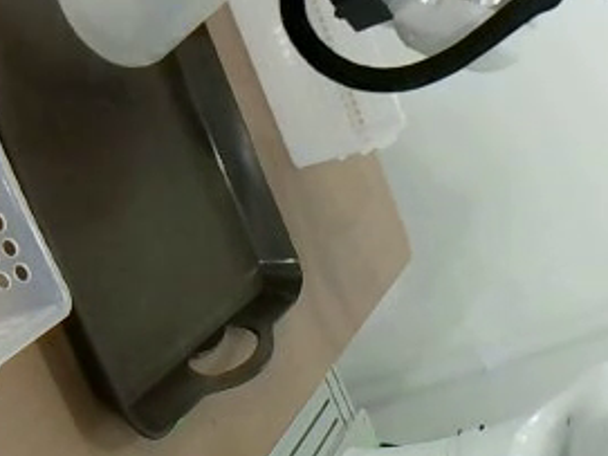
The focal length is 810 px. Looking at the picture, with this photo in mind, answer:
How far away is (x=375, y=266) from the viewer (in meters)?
0.915

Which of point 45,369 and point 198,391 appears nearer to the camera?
point 45,369

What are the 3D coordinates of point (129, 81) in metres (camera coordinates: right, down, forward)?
(-0.126, -0.105, 0.571)

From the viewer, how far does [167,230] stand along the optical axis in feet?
1.829

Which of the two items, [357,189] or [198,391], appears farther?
[357,189]

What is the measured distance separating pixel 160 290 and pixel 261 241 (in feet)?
0.493

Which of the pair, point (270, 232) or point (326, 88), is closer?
point (270, 232)

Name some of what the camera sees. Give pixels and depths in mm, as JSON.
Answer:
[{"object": "tray", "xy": [160, 234], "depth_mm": 549}]

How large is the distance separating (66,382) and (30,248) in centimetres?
12.4

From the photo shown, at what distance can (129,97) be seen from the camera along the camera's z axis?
564 millimetres

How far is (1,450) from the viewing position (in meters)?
0.368

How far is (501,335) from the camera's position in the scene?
1880mm

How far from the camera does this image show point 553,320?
1831 mm

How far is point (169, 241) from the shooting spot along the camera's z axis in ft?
1.816

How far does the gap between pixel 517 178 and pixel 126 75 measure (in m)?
1.312

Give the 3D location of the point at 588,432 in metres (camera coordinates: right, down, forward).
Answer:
(0.332, 0.238, 0.890)

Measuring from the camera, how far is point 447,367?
6.358 feet

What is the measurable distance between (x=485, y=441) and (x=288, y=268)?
0.454 m
